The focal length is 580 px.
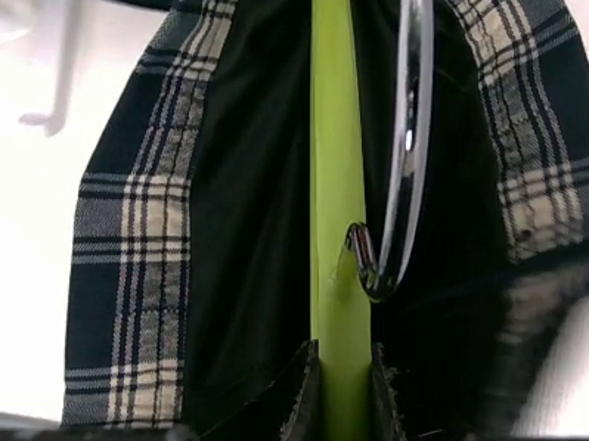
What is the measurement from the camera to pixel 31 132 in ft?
1.914

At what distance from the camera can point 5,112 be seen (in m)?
0.593

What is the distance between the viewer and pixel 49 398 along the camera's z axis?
567 mm

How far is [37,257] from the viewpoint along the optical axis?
0.578 meters

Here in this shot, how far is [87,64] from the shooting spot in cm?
57.2

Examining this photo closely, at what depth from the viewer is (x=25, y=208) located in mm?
583

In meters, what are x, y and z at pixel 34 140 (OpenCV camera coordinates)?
(-0.247, -0.074, 0.582)

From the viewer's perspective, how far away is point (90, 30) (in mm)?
573

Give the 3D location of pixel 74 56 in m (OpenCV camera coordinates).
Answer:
(-0.204, -0.152, 0.574)

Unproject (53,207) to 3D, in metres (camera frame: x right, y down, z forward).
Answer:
(-0.229, -0.011, 0.576)

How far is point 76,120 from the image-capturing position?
0.571 meters

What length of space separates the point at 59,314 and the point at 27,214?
10.2cm

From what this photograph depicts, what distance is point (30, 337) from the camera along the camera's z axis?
0.576 metres
